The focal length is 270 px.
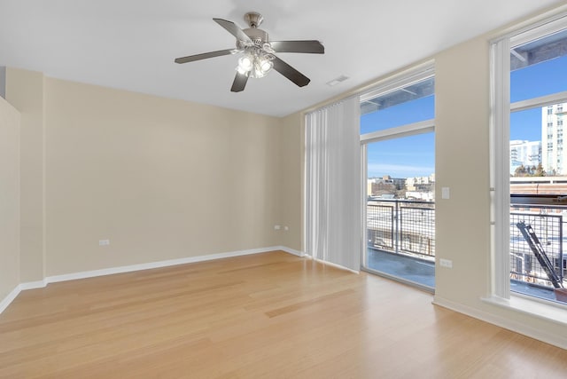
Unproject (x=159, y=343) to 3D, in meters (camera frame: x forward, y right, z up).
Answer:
(2.32, -1.08, -1.34)

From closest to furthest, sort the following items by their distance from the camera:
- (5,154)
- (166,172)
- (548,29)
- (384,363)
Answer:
(384,363)
(548,29)
(5,154)
(166,172)

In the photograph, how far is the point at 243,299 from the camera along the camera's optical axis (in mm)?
3234

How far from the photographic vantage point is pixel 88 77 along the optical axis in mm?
3809

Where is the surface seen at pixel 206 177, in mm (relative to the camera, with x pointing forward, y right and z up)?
(5078, -1462, 220)

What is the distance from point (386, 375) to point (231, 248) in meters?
3.86

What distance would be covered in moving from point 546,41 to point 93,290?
5.77 meters

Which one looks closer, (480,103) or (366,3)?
(366,3)

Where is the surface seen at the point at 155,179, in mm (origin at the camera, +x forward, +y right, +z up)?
(4578, -2202, 168)

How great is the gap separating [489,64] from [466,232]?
5.71 ft

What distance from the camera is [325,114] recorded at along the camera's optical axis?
4793mm

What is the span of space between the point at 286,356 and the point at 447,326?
163cm

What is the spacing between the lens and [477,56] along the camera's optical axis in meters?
2.79

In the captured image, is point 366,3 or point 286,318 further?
point 286,318

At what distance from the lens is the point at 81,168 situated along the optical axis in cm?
403

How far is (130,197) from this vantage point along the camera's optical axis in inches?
172

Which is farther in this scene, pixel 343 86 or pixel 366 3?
pixel 343 86

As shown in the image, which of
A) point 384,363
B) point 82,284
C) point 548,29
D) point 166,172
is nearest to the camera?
point 384,363

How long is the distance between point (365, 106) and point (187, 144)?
10.4 ft

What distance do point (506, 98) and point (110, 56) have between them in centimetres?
437

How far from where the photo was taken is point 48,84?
12.5 feet

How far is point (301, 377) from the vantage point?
1.89 m

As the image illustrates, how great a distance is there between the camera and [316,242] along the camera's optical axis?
16.4ft
